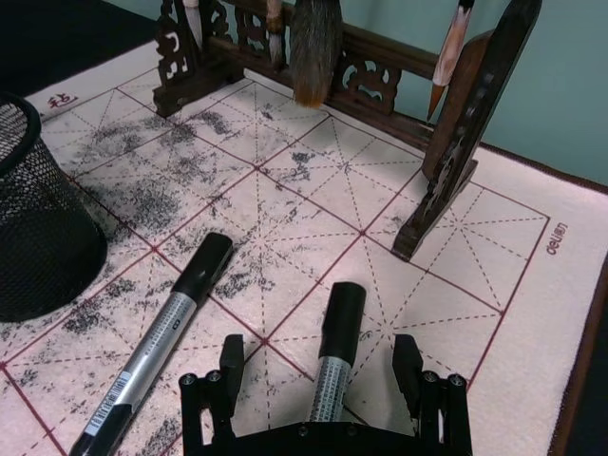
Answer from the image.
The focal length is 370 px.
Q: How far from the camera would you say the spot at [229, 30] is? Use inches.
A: 14.4 in
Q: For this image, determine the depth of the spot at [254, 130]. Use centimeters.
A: 33.1 cm
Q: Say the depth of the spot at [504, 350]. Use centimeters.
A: 20.7 cm
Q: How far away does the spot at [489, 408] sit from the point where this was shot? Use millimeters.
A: 187 mm
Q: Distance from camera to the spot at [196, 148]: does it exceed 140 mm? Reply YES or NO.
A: YES
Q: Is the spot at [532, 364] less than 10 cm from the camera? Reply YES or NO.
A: NO
